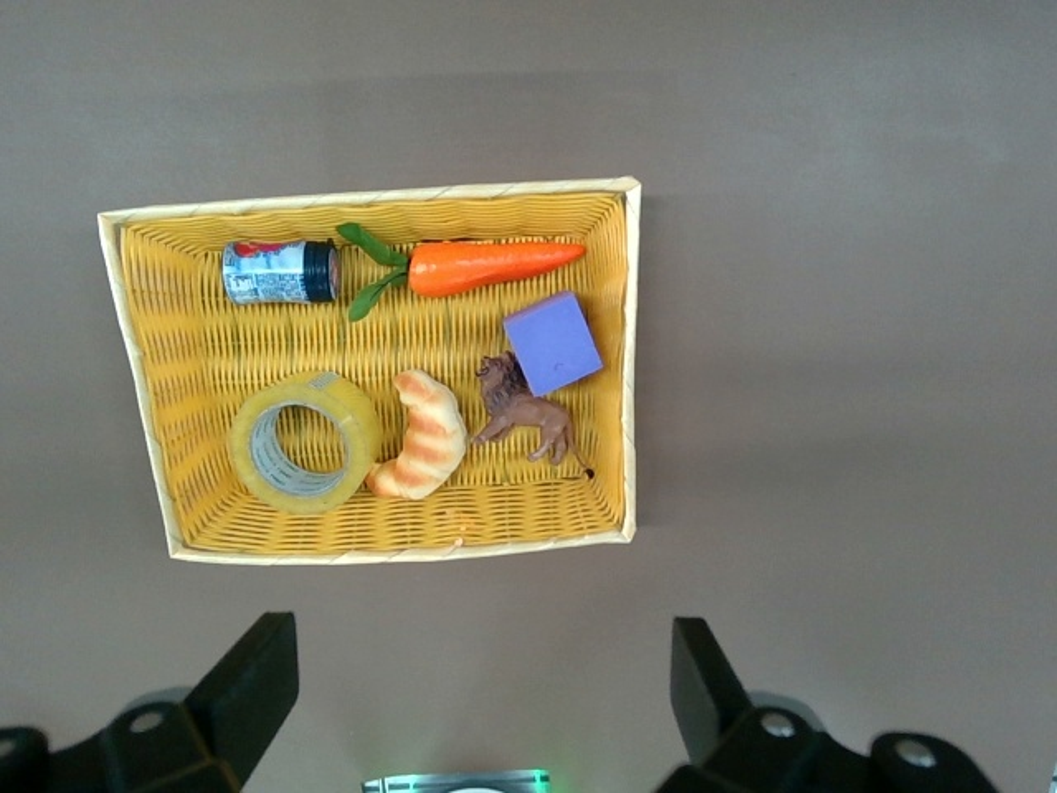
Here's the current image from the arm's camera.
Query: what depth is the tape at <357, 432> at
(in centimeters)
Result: 51.1 cm
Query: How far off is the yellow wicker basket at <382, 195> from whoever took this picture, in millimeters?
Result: 457 mm
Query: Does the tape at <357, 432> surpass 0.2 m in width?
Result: no
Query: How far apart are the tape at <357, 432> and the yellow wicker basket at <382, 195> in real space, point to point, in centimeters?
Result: 18.3 cm
